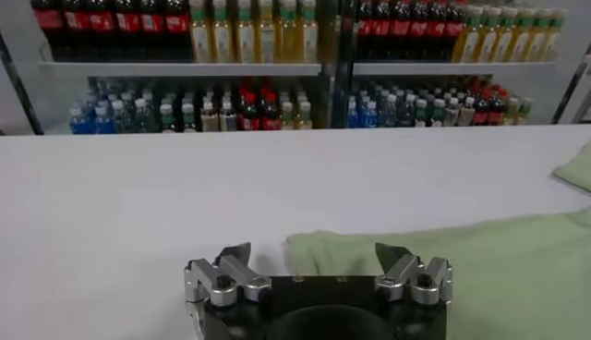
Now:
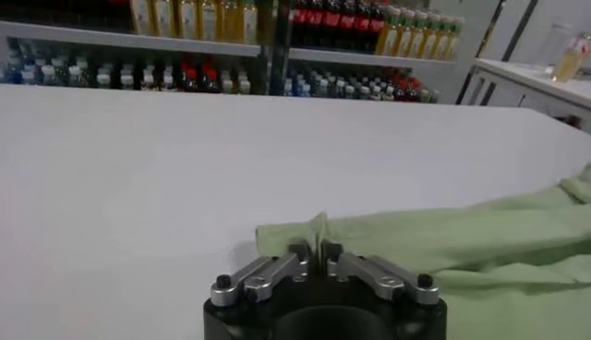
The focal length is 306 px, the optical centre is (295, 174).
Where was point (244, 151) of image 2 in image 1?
[321, 217]
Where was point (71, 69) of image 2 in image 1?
[137, 102]
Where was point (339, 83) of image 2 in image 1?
[408, 97]
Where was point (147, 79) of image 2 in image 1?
[206, 107]
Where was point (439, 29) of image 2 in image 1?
[532, 25]
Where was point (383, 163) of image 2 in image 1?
[526, 231]
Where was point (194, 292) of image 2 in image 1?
out of view
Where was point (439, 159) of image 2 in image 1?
out of view
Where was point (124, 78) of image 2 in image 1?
[185, 106]
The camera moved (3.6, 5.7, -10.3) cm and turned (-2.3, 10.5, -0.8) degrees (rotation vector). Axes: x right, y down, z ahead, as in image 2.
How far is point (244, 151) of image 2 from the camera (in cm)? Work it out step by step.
In image 1: (321, 217)
Lens distortion: small
Without the rotation = (321, 217) rotated by (2.3, -10.5, 0.8) degrees = (264, 205)
Parallax in y = 205 − 151 = 54 px
Pixels from centre = 205 − 174 = 31 px
Depth = (focal length × move down − pixels from centre × move ahead) ÷ parallax = (306 × 5.7 − 31 × (-10.3)) ÷ 54 = (1744.2 − (-319.3)) ÷ 54 = 2063.5 ÷ 54 = 38.2 cm
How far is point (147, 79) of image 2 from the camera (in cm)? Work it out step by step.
In image 1: (206, 107)
Lens distortion: small
Without the rotation = (206, 107) rotated by (2.3, -10.5, 0.8) degrees = (141, 87)
Parallax in y = 87 − 79 = 8 px, too small to triangulate
Depth by eye ≈ 110.4 cm
